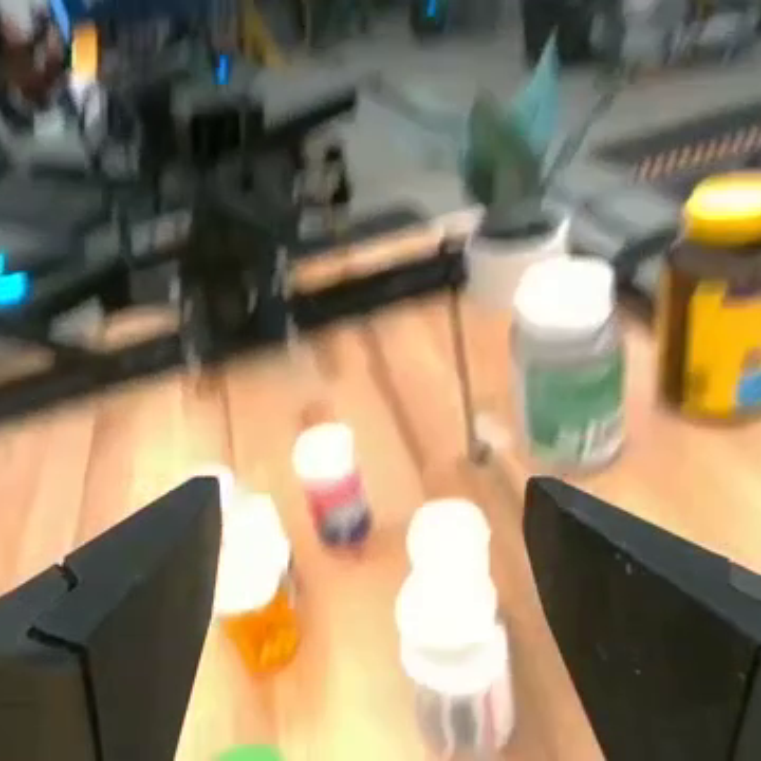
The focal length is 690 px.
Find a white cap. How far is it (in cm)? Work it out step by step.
Location: (563, 294)
Edges: (514, 298), (614, 298)
Apparent size = 614 - 514 = 100 px
True size ≈ 5.1 cm
Depth = focal length × true size / apparent size = 690 × 5.1 / 100 = 35.2 cm
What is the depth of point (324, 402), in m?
0.62
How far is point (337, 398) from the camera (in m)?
0.62
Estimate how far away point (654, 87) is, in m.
3.68
